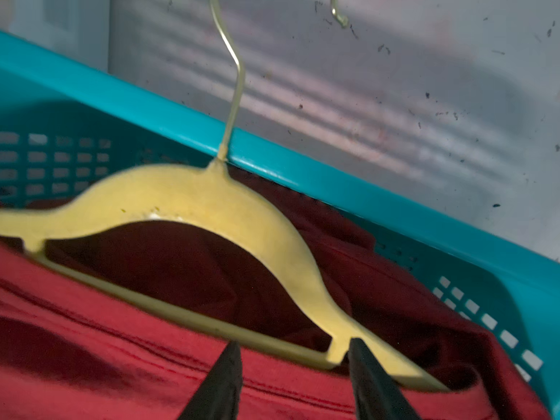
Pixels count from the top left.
The straight-line distance between the gripper tips and the cloth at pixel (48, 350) is 0.116 meters.
